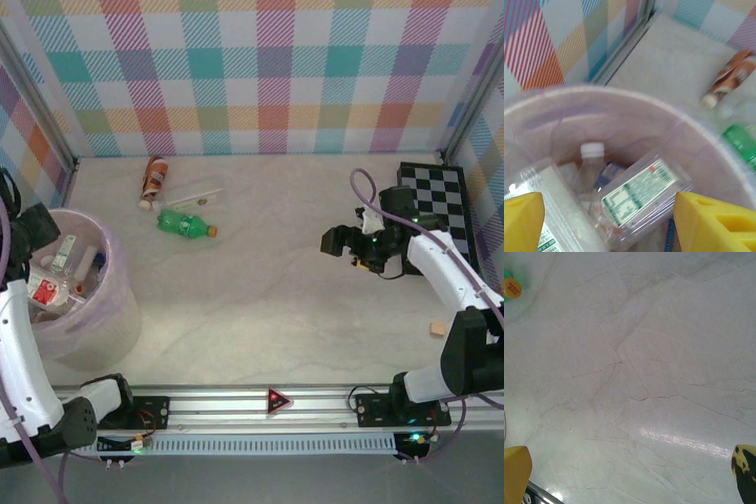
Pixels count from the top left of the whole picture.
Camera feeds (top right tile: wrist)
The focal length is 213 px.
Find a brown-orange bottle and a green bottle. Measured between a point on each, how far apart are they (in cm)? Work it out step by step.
Brown-orange bottle: at (729, 77), depth ≈ 48.5 cm
Green bottle: at (753, 155), depth ≈ 41.0 cm
Gap in the image plane ≈ 16.8 cm
Depth gap = 48.5 - 41.0 = 7.5 cm
Distance = √(gap in the image plane² + depth gap²) = √(16.8² + 7.5²) = 18.4 cm
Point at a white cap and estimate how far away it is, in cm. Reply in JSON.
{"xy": [590, 155], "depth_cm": 28.5}
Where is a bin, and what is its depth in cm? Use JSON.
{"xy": [599, 92], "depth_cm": 19.5}
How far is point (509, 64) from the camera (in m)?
0.286
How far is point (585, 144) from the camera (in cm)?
29.2
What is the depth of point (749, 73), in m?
0.493
